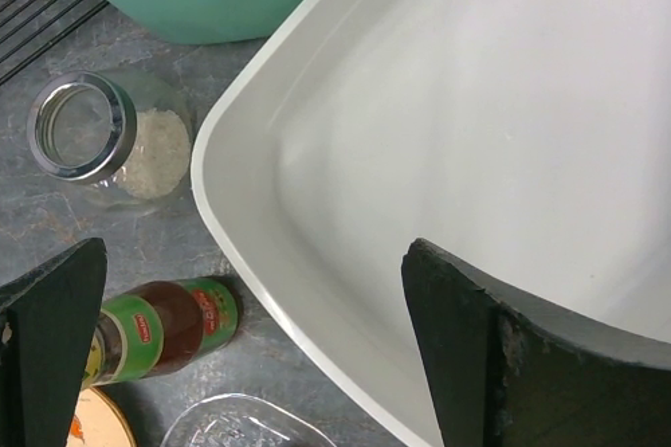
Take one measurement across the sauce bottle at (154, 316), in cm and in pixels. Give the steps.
Actual size ≈ 4.7 cm
Opposite edges: (148, 284), (165, 372)
Size in the image = √((165 - 148)² + (372 - 284)²) = 90 px
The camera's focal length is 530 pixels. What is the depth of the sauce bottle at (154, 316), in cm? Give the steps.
Depth = focal length · actual size / size in the image = 530 · 4.7 / 90 = 27.7 cm
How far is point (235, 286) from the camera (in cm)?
38.6
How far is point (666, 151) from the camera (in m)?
0.324
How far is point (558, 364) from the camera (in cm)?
7.4
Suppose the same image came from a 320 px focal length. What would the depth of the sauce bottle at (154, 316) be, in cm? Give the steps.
Depth = focal length · actual size / size in the image = 320 · 4.7 / 90 = 16.7 cm
